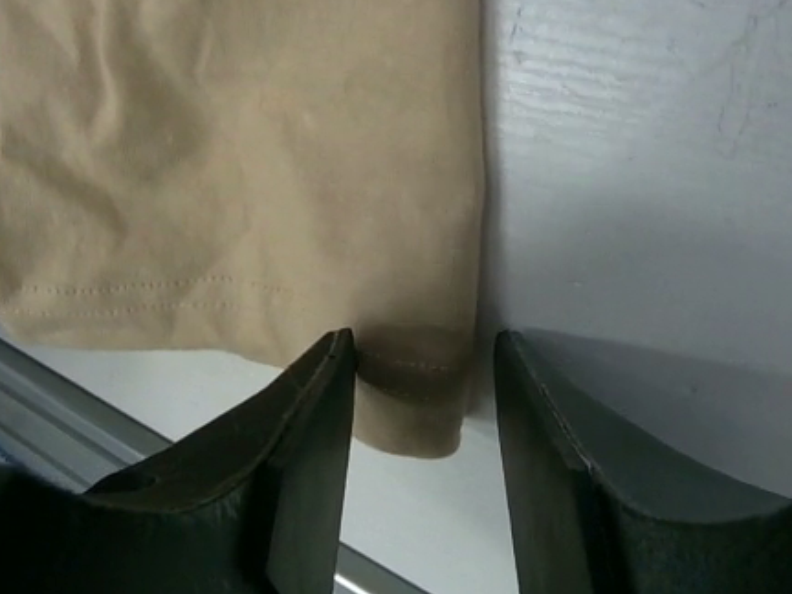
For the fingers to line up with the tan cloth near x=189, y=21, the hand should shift 4.9 centimetres to the left.
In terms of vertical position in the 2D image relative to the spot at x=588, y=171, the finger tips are further down.
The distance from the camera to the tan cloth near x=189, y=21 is 15.0 centimetres.
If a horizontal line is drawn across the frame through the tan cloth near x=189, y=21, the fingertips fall below it.
